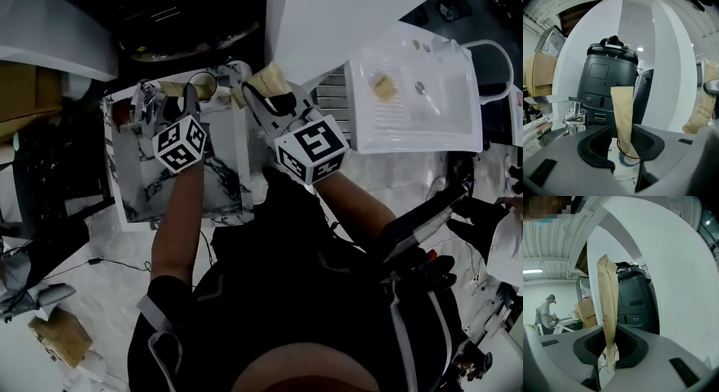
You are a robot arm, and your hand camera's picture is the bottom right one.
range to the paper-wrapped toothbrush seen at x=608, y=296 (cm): 7.8
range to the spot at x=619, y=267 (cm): 68.3
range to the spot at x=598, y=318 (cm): 75.6
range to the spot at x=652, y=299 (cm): 51.7
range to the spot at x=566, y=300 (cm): 212.6
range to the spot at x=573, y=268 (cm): 167.3
